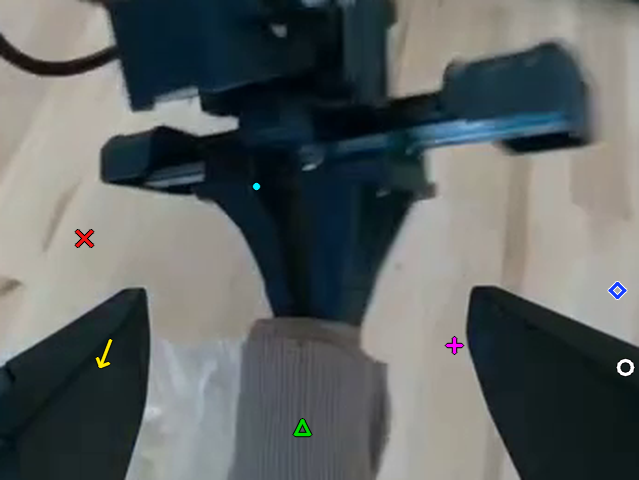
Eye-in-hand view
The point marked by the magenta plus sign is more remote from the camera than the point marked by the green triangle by 6.6 inches.
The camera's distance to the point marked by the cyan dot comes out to 8.1 inches.
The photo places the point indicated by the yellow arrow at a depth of 3.0 inches.
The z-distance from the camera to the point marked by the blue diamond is 15.7 inches.
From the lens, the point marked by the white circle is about 3.1 inches away.
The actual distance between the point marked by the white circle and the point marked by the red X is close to 12.2 inches.
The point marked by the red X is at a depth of 13.1 inches.
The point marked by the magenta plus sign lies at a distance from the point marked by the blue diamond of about 4.7 inches.
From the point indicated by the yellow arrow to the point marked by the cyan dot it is 5.3 inches.
